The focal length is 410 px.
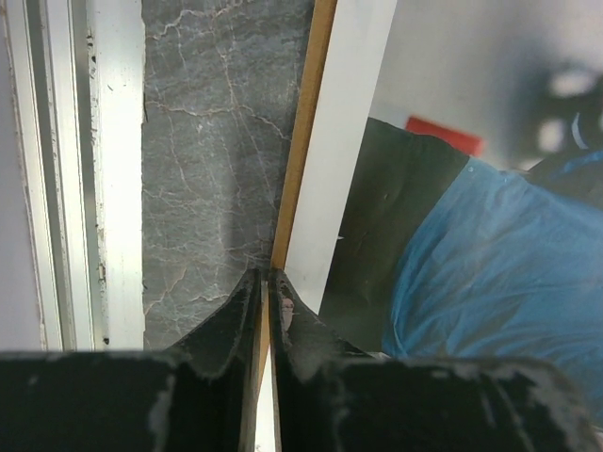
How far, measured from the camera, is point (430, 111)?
0.12 metres

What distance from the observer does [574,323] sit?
0.488 feet

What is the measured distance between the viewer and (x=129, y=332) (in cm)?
18.6

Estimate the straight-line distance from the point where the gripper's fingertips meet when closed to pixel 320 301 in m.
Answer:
0.02

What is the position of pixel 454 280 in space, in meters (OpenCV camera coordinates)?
(0.053, 0.019, 0.146)

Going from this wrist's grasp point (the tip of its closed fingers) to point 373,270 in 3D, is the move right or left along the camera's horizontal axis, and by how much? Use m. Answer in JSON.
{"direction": "right", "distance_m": 0.039}

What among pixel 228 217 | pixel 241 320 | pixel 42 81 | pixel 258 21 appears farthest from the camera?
pixel 42 81

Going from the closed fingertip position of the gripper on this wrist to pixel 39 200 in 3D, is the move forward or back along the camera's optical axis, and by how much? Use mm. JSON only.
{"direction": "forward", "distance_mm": 49}

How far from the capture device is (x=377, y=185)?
136 millimetres

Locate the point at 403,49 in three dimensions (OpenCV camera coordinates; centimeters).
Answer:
(2.9, -5.1, 11.9)

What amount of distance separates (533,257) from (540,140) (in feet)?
0.13

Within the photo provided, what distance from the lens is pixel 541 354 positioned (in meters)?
0.15

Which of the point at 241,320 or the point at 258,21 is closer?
the point at 241,320

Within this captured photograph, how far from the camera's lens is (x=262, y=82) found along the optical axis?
0.420 feet

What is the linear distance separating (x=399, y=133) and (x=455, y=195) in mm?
28

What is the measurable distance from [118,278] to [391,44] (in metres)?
0.15

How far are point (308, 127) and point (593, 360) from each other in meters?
0.13

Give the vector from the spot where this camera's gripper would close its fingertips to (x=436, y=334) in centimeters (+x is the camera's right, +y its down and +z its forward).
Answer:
(6.4, 2.1, 0.6)

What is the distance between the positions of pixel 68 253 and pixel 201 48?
0.13 meters

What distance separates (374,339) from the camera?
0.521 ft

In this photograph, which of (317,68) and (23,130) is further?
(23,130)

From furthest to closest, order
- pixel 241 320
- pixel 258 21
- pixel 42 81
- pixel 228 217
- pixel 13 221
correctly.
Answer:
pixel 13 221 > pixel 42 81 > pixel 228 217 > pixel 258 21 > pixel 241 320

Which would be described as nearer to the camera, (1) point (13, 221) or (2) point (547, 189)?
(2) point (547, 189)

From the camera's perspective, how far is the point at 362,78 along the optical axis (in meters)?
0.12

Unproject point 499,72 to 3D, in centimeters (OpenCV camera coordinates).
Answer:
(5.6, -4.3, 12.0)

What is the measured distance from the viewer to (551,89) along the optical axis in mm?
120

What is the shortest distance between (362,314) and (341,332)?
0.01 m
